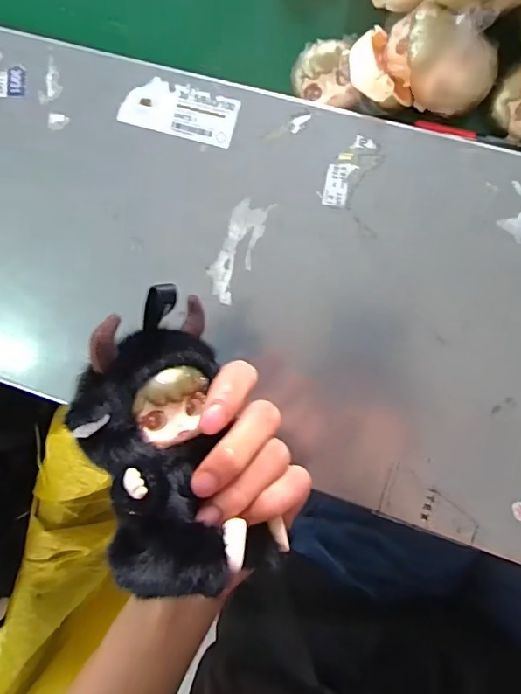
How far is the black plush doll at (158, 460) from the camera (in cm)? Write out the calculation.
Edge pixels: (156, 284), (170, 597)
True size ~ 15.7 cm
Apparent size = sqrt((170 - 156)**2 + (597 - 284)**2) = 313 px
Focal length ~ 510 px
Distance from the camera = focal length * true size / apparent size = 510 * 15.7 / 313 = 25.6 cm
